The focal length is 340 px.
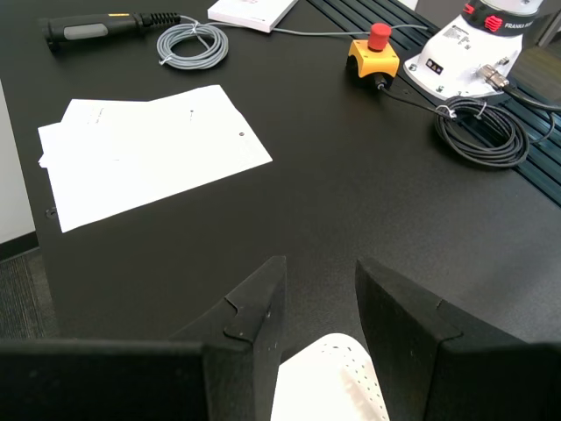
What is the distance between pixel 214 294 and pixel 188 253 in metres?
0.065

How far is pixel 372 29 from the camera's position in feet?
1.942

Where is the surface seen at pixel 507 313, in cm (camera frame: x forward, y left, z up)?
(40.8, -26.4, -12.3)

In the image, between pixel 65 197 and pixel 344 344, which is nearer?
pixel 344 344

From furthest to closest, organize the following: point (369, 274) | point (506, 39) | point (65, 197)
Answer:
1. point (506, 39)
2. point (65, 197)
3. point (369, 274)

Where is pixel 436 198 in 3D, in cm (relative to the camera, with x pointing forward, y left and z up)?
(50.9, -22.1, 1.9)

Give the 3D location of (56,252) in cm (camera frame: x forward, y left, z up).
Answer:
(40.5, 27.8, -4.9)

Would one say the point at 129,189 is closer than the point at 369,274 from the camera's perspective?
No

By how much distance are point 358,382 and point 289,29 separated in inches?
28.61

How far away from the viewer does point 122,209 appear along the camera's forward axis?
1.471 feet

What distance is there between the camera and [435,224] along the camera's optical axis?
480 millimetres

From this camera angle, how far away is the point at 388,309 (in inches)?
3.02

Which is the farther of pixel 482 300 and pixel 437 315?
pixel 482 300

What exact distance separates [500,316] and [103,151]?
1.897ft

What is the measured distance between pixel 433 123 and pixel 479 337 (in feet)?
2.062

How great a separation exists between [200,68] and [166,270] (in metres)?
0.410

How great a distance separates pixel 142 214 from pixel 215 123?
0.201 m

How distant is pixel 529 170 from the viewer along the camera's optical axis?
1.854 ft

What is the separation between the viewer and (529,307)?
416 millimetres

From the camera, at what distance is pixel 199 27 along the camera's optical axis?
2.239 ft

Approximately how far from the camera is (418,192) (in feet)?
1.685

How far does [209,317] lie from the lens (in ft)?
0.215

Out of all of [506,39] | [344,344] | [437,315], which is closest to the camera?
[437,315]
